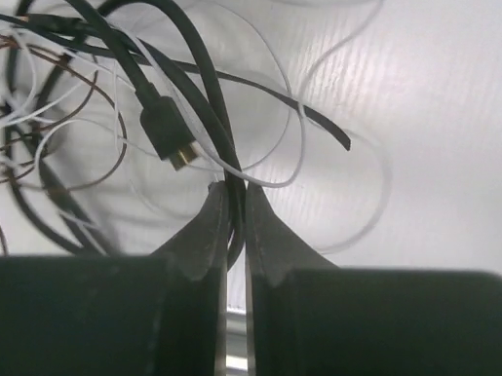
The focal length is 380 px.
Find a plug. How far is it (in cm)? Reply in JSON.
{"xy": [164, 124], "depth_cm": 13.4}
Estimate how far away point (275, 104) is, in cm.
22.3
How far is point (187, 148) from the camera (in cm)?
13.5
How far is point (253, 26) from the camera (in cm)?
21.2
